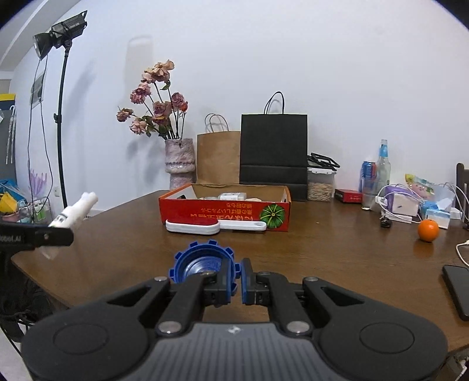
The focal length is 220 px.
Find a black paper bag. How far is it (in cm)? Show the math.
Pixel: (274, 149)
Edges: (240, 145), (307, 146)
Span in pixels = √((307 − 240)² + (146 − 145)²) = 67 px
Real span ≈ 25.1 cm
Distance from the camera = focal length × real span / span in pixels = 220 × 25.1 / 67 = 82.4 cm
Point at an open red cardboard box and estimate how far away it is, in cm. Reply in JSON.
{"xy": [226, 209], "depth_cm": 51.3}
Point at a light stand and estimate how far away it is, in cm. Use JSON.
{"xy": [59, 118], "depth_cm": 73.5}
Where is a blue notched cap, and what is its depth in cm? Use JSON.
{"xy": [199, 264], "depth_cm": 15.3}
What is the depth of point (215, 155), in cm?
89.3
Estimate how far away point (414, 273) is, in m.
0.286
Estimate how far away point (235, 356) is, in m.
0.045
